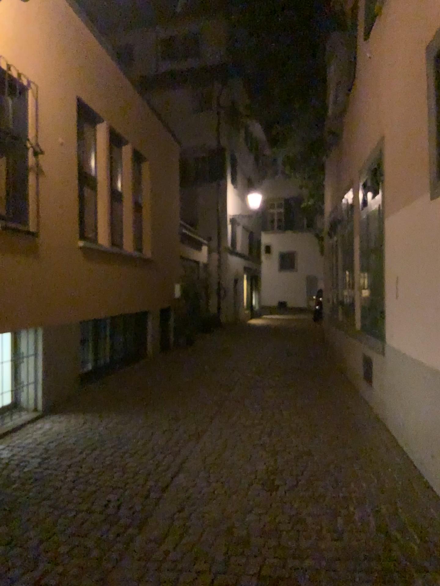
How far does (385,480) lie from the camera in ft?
12.1

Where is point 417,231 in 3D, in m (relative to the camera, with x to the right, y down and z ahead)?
(1.66, -0.46, 4.12)

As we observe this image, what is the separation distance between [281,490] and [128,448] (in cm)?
158

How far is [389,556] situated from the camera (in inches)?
106

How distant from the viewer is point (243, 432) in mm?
4941

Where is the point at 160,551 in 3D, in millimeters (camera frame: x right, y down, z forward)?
(-338, 1531, 2844)

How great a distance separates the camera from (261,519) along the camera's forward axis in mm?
3166

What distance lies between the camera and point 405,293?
14.4 ft

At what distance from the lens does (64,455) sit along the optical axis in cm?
428

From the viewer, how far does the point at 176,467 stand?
13.4ft

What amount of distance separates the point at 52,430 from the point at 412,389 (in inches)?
135

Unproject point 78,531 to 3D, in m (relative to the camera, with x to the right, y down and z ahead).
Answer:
(-0.88, 1.53, 3.08)

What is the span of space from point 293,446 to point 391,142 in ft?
9.41

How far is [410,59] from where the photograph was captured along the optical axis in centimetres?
394

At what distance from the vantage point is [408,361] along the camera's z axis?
14.2 ft

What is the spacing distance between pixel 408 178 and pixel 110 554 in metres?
3.58

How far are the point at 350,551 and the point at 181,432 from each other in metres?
2.48
